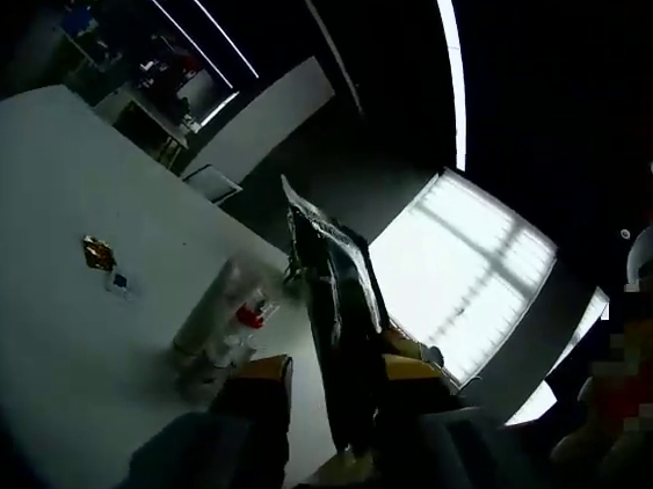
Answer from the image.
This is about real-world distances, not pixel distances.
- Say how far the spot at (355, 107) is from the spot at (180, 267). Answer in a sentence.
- The vector from the spot at (355, 107) to the spot at (180, 267) has a length of 3.44 m.
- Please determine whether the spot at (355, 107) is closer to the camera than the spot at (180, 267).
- nope
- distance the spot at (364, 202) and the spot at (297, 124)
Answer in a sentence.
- Measured point to point, the spot at (364, 202) and the spot at (297, 124) are 1.38 m apart.
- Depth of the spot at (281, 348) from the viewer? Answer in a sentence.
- The z-distance from the camera to the spot at (281, 348) is 0.56 m.
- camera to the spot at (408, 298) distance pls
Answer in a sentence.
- The range from the camera to the spot at (408, 298) is 2.35 m.
